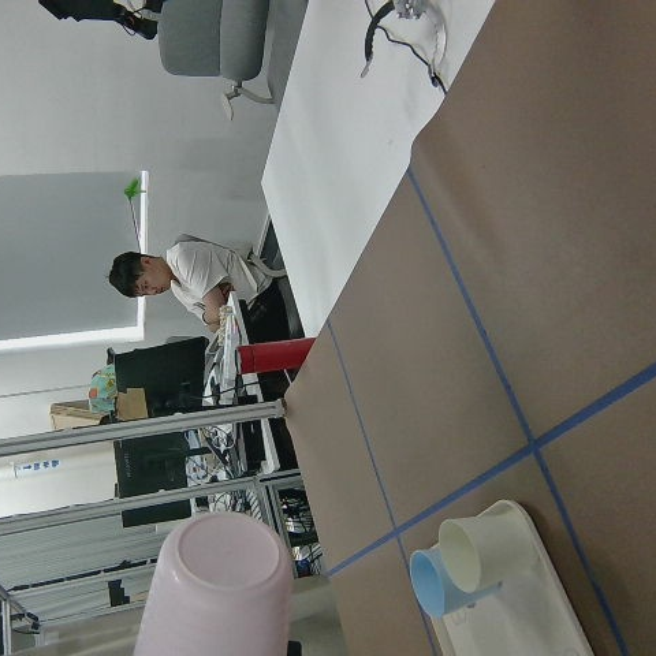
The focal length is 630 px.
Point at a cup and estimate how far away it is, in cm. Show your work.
Location: (440, 597)
Opposite edges: (410, 567), (472, 605)
Size in pixels = √((472 - 410)² + (605 - 567)²) = 73 px
True size ≈ 8.4 cm
Distance from the camera = focal length · true size / size in pixels = 630 · 8.4 / 73 = 72.5 cm
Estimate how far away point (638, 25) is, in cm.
49.2
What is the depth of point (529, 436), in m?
0.671
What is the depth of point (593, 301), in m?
0.567
